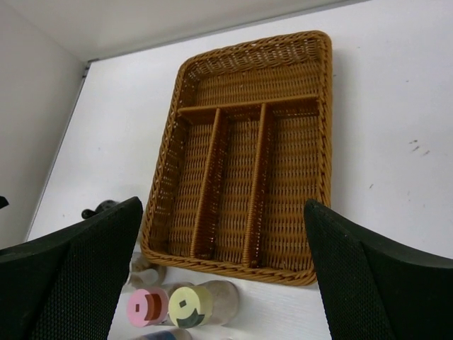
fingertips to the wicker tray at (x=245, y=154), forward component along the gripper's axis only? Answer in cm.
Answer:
Approximately 25.4 cm.
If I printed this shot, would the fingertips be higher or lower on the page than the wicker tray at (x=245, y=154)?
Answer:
In the shot, the fingertips appear lower than the wicker tray at (x=245, y=154).
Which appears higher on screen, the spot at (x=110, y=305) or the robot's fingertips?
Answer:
The robot's fingertips are higher in the 2D image.
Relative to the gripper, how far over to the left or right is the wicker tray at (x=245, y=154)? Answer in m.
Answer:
Something like 0.027 m to the right.
